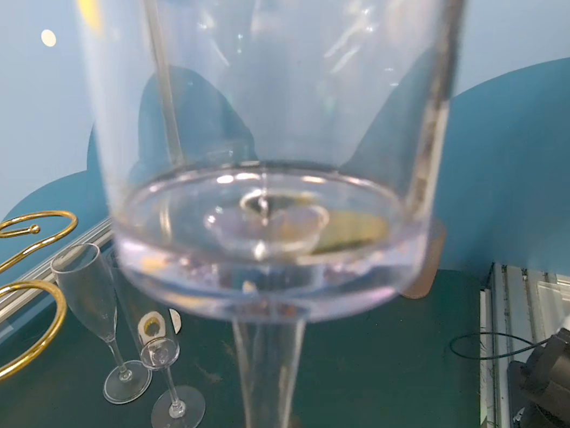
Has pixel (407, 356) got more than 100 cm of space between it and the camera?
no

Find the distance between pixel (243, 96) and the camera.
13.3 cm

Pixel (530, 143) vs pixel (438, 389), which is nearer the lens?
pixel (438, 389)

